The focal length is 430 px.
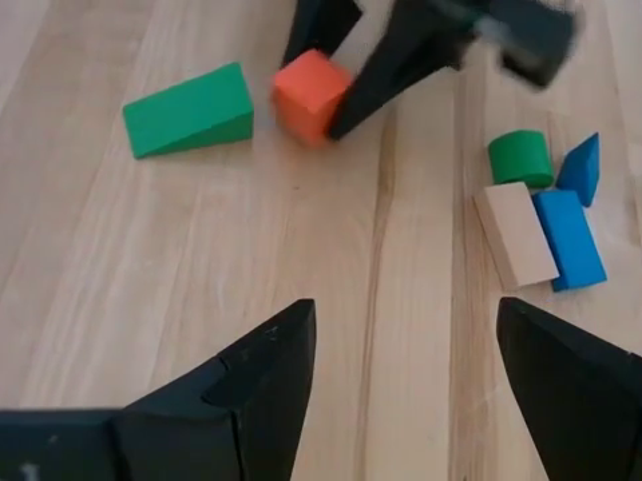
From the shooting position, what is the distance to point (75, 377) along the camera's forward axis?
0.620 feet

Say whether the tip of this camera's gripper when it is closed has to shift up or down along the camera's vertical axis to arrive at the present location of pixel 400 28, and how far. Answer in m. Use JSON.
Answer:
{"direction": "up", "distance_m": 0.112}

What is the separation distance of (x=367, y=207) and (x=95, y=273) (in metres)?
0.135

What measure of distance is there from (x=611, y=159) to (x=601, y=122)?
31 mm

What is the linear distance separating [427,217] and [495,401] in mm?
106

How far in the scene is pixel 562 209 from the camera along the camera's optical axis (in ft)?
0.811

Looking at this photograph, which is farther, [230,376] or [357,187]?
[357,187]

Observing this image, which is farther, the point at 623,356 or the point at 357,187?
the point at 357,187

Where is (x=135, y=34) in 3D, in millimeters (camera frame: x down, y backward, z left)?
(-113, -247, 100)

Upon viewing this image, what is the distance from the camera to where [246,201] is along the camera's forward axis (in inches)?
8.97

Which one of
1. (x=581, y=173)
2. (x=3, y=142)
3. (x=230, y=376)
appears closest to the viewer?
(x=230, y=376)

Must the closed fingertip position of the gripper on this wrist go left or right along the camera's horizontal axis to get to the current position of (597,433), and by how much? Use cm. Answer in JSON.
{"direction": "right", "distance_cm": 2.2}

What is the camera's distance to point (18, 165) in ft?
0.698

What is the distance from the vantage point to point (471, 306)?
0.232m

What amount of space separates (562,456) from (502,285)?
0.585 feet

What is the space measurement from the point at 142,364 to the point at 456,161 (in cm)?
20.2

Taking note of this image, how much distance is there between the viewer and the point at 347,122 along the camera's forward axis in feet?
0.703

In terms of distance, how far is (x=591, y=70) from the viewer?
0.315 m

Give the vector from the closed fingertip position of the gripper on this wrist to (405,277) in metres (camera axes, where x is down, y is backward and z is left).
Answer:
(0.000, -0.123, -0.025)

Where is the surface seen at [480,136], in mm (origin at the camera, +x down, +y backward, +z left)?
(-67, -272, -104)

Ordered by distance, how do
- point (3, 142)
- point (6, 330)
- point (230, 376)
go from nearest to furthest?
point (230, 376), point (6, 330), point (3, 142)

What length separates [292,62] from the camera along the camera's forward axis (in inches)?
8.29

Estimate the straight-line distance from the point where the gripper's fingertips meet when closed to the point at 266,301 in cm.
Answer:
11.6

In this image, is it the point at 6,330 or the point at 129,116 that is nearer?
the point at 6,330

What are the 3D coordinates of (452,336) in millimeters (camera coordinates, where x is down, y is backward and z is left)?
(51, -225, -71)

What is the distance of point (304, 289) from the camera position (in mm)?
218

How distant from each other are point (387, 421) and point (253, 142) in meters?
0.160
